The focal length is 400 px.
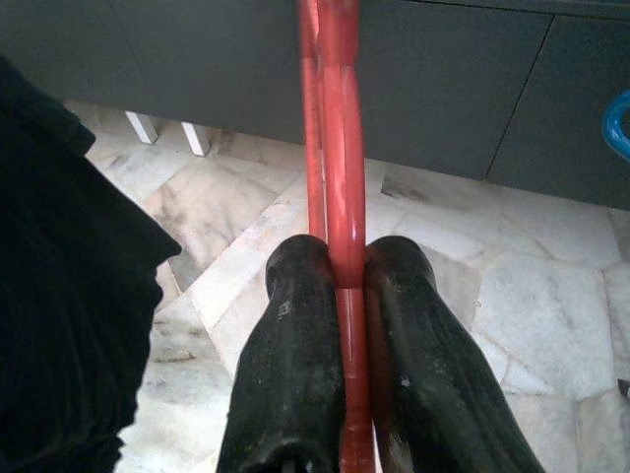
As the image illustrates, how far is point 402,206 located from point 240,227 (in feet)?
1.399

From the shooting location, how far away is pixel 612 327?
33.02 inches

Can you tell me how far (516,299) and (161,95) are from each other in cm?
93.7

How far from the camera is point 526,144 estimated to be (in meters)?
0.667

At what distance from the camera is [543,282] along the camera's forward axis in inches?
35.54

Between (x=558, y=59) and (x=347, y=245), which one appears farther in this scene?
(x=558, y=59)

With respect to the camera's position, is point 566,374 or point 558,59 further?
point 566,374

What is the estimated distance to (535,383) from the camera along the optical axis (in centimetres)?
78.4

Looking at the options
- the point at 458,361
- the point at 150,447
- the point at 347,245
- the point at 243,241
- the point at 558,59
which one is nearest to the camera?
the point at 458,361

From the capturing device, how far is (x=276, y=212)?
3.446 feet

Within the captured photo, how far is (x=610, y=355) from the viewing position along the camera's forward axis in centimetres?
80.7

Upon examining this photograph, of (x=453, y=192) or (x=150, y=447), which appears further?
(x=453, y=192)

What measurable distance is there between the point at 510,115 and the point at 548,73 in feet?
0.284

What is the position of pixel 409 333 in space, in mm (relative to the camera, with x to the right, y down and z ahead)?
(15, 15, 64)

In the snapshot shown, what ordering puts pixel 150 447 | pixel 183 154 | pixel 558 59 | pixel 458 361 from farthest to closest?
pixel 183 154
pixel 150 447
pixel 558 59
pixel 458 361

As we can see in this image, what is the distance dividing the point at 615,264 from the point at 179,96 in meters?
1.082

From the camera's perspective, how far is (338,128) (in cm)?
9.3

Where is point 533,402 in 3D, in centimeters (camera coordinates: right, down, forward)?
(41.7, 31.7, 76.5)

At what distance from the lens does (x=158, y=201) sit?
1.096 metres

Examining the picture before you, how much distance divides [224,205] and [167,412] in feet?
1.715

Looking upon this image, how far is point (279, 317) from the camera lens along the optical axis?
67mm

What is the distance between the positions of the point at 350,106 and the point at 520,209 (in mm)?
1059

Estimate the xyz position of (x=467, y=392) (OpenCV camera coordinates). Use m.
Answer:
(0.021, 0.022, 0.057)
